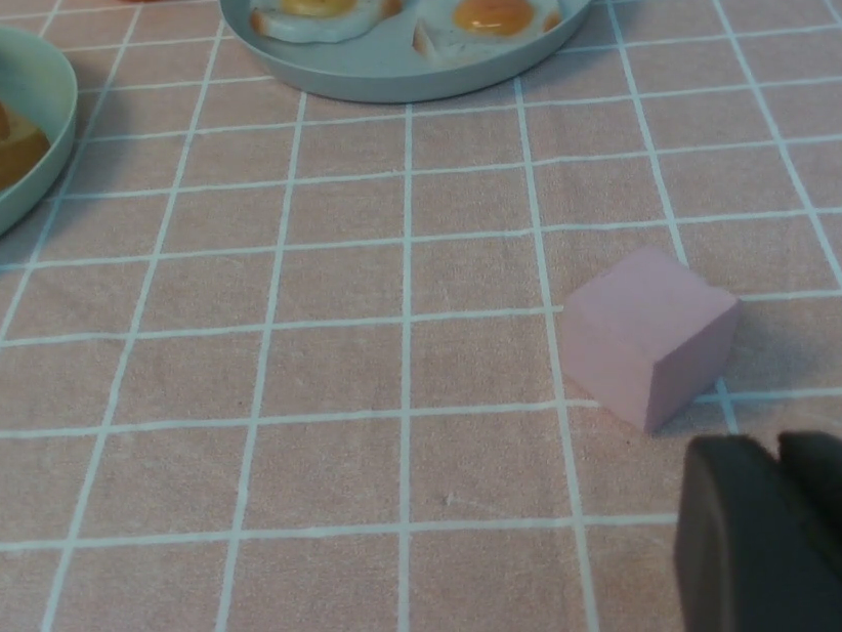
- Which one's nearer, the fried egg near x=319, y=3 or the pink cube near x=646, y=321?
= pink cube
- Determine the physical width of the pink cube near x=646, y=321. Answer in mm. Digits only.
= 50
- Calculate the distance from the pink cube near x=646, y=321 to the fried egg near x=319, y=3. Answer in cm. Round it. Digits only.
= 27
